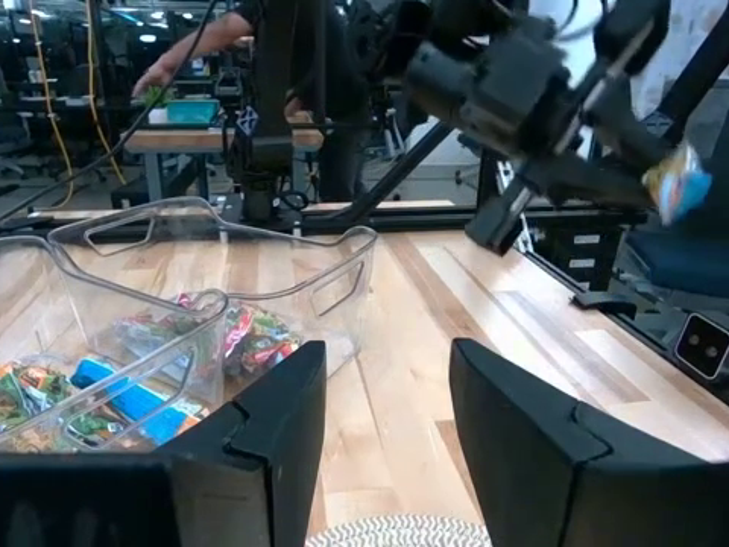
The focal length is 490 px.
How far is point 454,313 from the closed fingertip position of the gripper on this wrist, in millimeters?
423

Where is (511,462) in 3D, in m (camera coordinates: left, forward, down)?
(-0.022, 0.076, 0.029)

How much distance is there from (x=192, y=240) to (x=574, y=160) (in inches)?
22.11

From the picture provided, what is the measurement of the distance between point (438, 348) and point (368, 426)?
12.8cm

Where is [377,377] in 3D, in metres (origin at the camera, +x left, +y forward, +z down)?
(-0.010, 0.411, 0.087)

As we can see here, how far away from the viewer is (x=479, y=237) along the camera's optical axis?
33.5 cm

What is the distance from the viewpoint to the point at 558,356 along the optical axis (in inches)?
17.70

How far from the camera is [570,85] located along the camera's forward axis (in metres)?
0.304

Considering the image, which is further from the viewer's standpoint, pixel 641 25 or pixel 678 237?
pixel 678 237

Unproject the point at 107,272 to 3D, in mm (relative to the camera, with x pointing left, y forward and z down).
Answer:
(324, 604, -1)

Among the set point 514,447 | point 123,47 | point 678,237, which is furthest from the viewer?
point 123,47

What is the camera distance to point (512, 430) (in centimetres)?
7.5

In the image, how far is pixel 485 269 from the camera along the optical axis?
25.21 inches

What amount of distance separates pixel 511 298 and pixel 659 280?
4.396 feet

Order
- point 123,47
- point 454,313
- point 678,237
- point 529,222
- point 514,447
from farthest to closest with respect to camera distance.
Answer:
point 123,47 → point 678,237 → point 529,222 → point 454,313 → point 514,447

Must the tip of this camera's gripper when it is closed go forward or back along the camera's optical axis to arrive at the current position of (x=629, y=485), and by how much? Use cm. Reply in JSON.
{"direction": "back", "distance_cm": 6.0}

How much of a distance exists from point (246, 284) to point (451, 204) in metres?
0.415

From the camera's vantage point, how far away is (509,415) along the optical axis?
75mm

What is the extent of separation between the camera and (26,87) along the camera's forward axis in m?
3.571

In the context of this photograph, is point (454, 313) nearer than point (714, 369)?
No

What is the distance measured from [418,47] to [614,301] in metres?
0.350

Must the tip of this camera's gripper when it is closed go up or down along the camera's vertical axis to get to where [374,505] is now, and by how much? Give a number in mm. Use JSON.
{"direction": "down", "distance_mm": 117}

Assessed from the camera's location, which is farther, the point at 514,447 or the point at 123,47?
the point at 123,47

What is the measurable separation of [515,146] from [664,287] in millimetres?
1599

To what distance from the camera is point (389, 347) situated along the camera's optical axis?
45.9cm

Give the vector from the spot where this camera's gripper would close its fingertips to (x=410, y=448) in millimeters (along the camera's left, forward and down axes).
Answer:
(-25, 226, 100)

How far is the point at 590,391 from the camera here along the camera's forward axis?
40.1 centimetres
